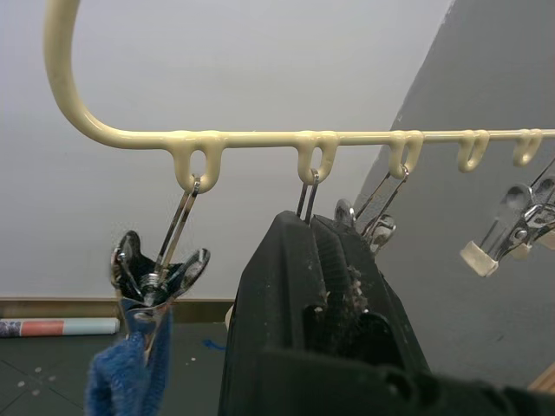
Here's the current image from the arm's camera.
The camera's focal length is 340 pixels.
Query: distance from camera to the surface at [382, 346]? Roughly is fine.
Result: roughly 0.06 m
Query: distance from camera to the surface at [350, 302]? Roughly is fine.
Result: roughly 0.07 m
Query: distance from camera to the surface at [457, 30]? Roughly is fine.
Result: roughly 0.78 m
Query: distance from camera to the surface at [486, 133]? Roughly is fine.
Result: roughly 0.16 m
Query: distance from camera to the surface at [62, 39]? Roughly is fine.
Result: roughly 0.07 m
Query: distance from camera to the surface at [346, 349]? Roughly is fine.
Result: roughly 0.07 m
